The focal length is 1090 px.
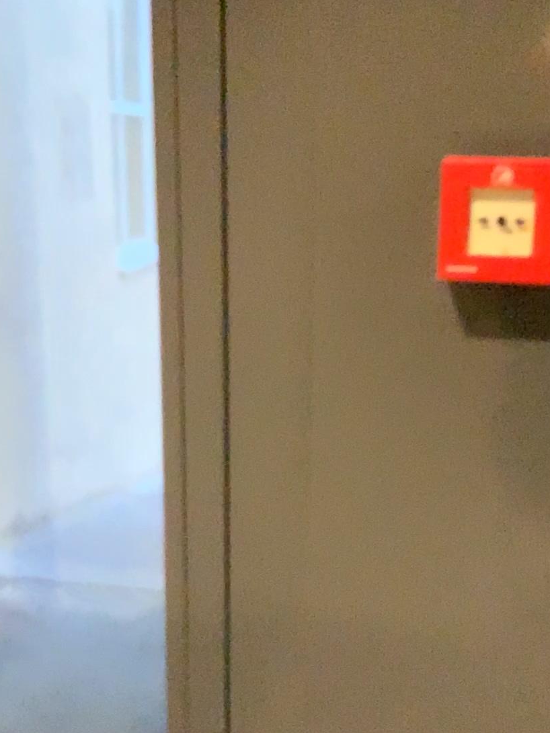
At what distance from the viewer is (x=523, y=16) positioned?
0.78 metres

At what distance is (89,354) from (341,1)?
2.72 meters

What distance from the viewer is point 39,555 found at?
3.73 m

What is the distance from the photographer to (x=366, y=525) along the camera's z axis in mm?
894

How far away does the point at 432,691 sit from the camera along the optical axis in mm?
907

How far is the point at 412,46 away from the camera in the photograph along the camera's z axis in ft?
2.65

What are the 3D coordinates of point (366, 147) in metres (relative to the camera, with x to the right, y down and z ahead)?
(0.07, -0.17, 0.83)

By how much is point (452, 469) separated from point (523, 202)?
22cm

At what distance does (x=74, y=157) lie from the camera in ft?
11.0

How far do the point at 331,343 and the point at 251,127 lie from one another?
178mm

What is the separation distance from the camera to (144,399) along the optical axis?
3425 millimetres

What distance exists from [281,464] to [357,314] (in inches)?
5.7

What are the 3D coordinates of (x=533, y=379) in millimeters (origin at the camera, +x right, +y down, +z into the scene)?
(200, 10, 834)

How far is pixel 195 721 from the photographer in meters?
0.98

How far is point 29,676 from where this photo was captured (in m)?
3.17

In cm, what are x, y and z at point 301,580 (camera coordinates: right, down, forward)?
(2, 18, 92)
